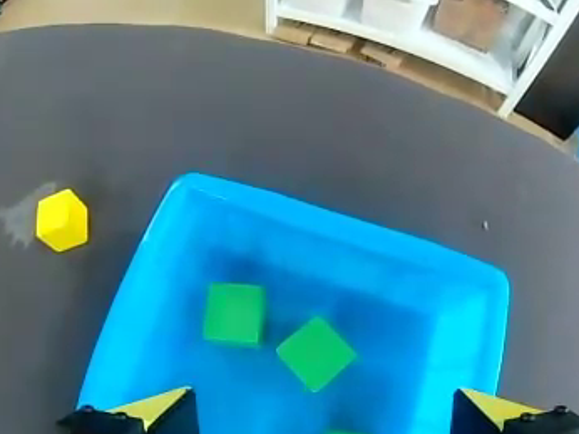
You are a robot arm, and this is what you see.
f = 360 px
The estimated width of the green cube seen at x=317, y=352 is 2.9 centimetres.
